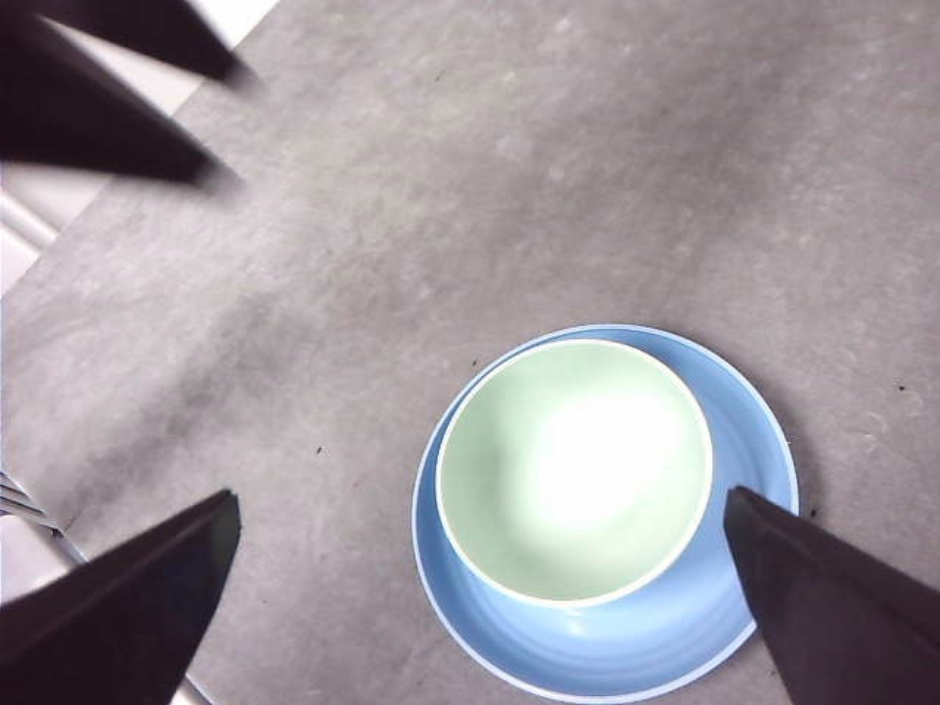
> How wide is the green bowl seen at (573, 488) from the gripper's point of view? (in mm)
In reality, the green bowl seen at (573, 488) is 133 millimeters wide.
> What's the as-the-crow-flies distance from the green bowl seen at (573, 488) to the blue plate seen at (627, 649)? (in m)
Going straight from the green bowl seen at (573, 488) to the blue plate seen at (627, 649) covers 0.086 meters.
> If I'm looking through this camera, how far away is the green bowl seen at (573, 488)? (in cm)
The estimated depth of the green bowl seen at (573, 488) from the camera is 36.9 centimeters.
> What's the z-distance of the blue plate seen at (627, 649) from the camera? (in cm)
In camera coordinates, the blue plate seen at (627, 649) has a depth of 31.8 centimeters.
